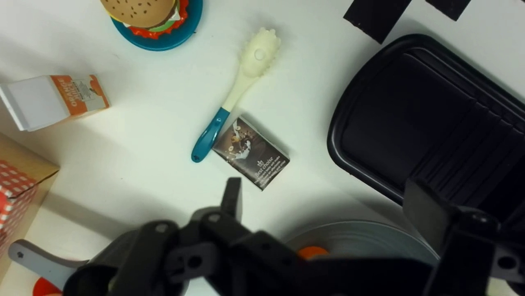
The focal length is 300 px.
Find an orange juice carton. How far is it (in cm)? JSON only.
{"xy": [61, 101], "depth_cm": 25.6}
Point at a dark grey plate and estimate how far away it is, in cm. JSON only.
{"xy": [368, 232], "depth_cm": 35.4}
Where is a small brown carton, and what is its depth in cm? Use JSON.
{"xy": [252, 154], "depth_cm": 32.8}
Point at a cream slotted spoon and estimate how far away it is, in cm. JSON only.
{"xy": [242, 84], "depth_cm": 32.0}
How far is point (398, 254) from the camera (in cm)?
36.4
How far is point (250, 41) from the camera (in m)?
0.303
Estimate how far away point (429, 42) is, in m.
0.294
